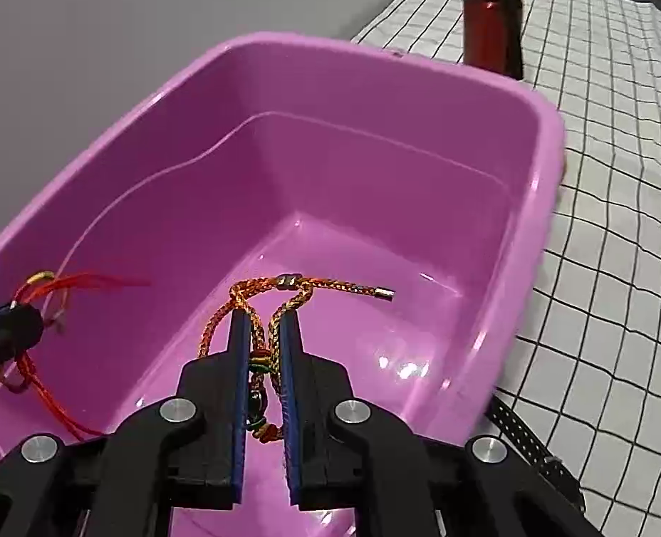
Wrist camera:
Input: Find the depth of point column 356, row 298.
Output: Approx. 14.6 in.
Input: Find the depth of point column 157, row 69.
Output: Approx. 14.5 in.
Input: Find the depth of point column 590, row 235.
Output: Approx. 14.6 in.
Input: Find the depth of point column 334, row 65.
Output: Approx. 10.8 in.
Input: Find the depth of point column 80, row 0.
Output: Approx. 10.6 in.
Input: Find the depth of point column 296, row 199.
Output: Approx. 15.8 in.
